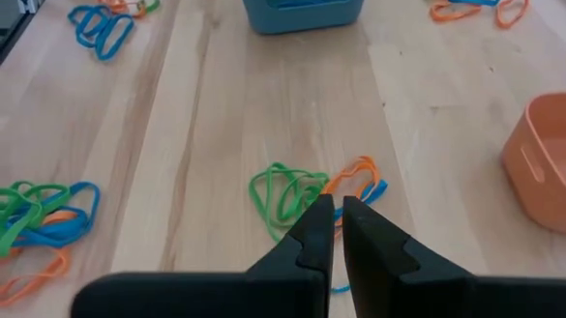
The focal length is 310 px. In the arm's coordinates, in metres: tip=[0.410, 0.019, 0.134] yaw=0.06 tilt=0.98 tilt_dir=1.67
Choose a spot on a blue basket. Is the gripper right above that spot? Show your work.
Blue basket: at (316, 10)
Spot straight below the gripper: (336, 291)
Error right in the image ≈ -0.011 m
Error up in the image ≈ 0.288 m
Image right, in the arm's axes = (cos(yaw), sin(yaw)) = (cos(0.06), sin(0.06)) = (0.998, 0.060)
Image up, in the arm's axes = (-sin(yaw), cos(yaw)) = (-0.060, 0.998)
Move = error right · image right + error up · image up = -0.011 · (0.998, 0.060) + 0.288 · (-0.060, 0.998) = (-0.028, 0.287) m
New position = tip + move = (0.410, 0.019) + (-0.028, 0.287) = (0.382, 0.306) m
Distance to move = √((-0.028)² + 0.287²) = 0.288 m
Lined up (within 0.02 m)? 0.288 ≥ 0.02, so no
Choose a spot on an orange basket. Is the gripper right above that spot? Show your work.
Orange basket: at (562, 145)
Spot straight below the gripper: (336, 291)
Error right in the image ≈ 0.211 m
Error up in the image ≈ 0.123 m
Image right, in the arm's axes = (cos(yaw), sin(yaw)) = (cos(0.06), sin(0.06)) = (0.998, 0.060)
Image up, in the arm's axes = (-sin(yaw), cos(yaw)) = (-0.060, 0.998)
Move = error right · image right + error up · image up = 0.211 · (0.998, 0.060) + 0.123 · (-0.060, 0.998) = (0.203, 0.135) m
New position = tip + move = (0.410, 0.019) + (0.203, 0.135) = (0.613, 0.154) m
Distance to move = √(0.203² + 0.135²) = 0.244 m
Lined up (within 0.02 m)? 0.244 ≥ 0.02, so no
